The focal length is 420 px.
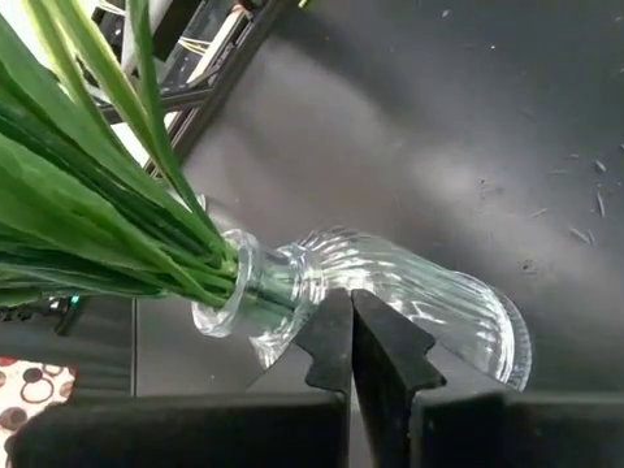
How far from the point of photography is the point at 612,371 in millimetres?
149

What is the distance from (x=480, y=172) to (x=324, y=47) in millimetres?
231

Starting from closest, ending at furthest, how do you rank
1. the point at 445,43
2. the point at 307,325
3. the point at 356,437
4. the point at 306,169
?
the point at 307,325, the point at 356,437, the point at 445,43, the point at 306,169

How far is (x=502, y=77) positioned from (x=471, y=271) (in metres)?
0.108

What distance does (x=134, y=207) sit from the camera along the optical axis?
113mm

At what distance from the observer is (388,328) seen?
8.0 cm

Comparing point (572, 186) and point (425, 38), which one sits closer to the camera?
point (572, 186)

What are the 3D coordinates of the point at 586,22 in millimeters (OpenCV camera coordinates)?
(132, -102, 200)

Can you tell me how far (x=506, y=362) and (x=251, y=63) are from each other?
1.467 feet

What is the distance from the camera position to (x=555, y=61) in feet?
0.675

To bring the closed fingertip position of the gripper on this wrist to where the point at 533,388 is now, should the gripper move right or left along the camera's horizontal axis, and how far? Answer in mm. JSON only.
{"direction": "right", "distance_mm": 76}

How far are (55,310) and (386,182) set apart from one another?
670 mm

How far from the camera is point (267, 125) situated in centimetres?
42.0

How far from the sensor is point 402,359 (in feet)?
0.224

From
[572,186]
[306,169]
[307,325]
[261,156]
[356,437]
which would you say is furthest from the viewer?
[261,156]

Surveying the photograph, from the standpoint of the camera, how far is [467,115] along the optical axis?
0.775 feet

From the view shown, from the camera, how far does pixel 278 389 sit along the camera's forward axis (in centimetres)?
5.8

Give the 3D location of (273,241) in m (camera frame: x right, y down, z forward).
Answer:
(-0.031, 0.006, 0.340)

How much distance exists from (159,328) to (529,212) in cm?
39.0

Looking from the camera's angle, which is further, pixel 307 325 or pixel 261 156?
pixel 261 156

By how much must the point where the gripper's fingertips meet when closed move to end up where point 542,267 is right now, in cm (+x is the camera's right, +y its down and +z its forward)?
(8.7, -0.5, 7.0)

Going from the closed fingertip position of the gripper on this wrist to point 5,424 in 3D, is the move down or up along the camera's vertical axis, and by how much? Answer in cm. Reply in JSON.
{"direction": "down", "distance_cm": 80.8}

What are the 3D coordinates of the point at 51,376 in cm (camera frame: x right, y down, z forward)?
(-126.1, 68.8, 203.3)

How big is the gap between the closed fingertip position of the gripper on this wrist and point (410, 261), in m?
0.104

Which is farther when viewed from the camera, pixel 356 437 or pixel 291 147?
pixel 291 147

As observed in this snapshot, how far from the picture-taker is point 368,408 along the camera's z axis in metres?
0.085

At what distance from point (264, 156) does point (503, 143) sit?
0.238m
